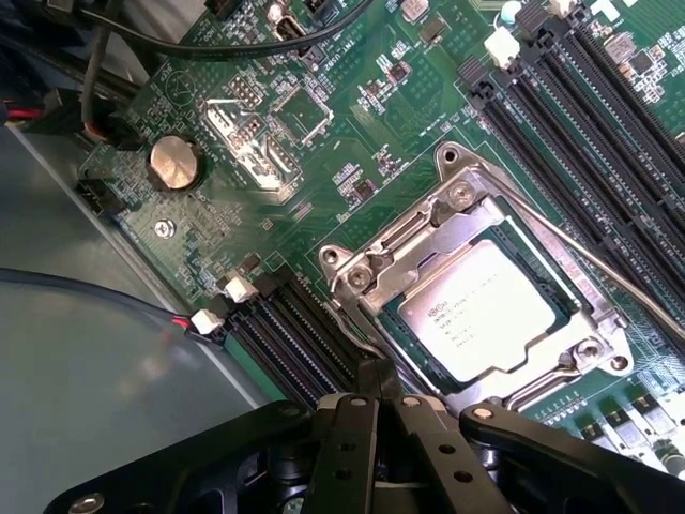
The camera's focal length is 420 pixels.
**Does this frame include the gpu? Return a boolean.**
false

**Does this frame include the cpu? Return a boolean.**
true

